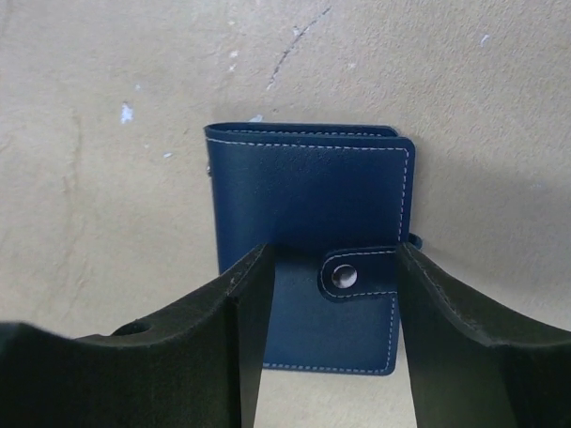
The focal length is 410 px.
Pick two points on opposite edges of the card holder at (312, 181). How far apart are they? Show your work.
Physical size ≈ 10.3 cm
Edge pixels: (304, 369), (310, 124)
Apparent size = √((310 − 304)² + (369 − 124)²) = 245 px
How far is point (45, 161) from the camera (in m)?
0.180
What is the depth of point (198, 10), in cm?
14.5
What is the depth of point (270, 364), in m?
0.176
